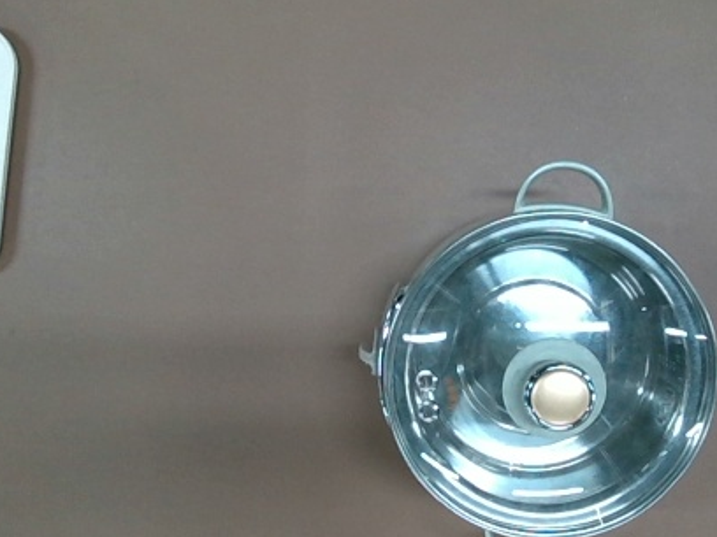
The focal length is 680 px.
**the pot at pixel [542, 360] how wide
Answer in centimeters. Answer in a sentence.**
In reality, the pot at pixel [542, 360] is 24.5 cm wide.

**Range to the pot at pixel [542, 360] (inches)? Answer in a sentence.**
In this image, the depth of the pot at pixel [542, 360] is roughly 17.7 in.

